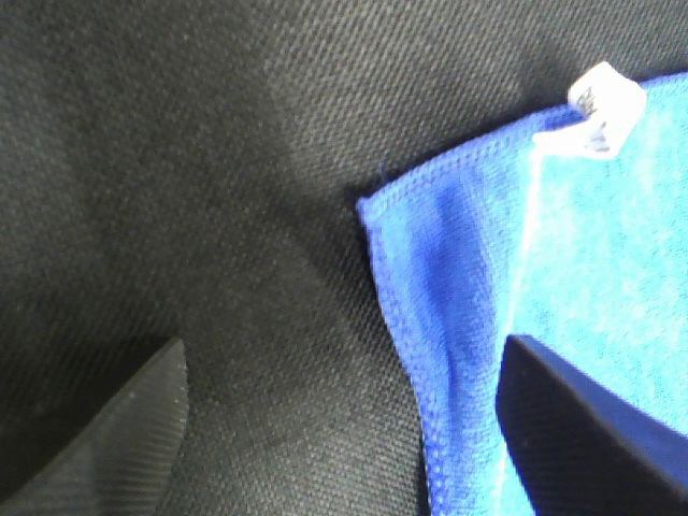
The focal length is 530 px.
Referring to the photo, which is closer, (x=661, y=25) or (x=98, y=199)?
(x=98, y=199)

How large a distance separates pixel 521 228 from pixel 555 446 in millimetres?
62

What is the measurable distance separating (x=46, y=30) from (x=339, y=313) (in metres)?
0.088

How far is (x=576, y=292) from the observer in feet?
0.508

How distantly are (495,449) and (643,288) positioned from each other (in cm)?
6.9

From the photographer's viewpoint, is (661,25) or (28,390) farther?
(661,25)

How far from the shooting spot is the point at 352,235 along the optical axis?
0.434 ft

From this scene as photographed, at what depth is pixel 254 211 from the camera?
0.124 m

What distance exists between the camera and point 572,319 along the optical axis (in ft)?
0.511

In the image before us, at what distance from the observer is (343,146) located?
129 millimetres

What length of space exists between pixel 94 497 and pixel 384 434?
82 millimetres

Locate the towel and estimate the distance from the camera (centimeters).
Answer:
(559,280), 15.2 centimeters

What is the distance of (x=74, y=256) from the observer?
0.368 feet

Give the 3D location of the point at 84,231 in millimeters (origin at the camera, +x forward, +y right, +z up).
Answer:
(112, -54, 1)

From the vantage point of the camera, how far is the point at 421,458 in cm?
14.8

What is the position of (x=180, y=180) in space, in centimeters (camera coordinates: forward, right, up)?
(11.7, -3.6, 1.2)

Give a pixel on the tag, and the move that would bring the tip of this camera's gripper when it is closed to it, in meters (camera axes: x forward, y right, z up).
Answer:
(599, 113), offset (0.003, 0.060, 0.060)

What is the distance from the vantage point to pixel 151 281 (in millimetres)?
119
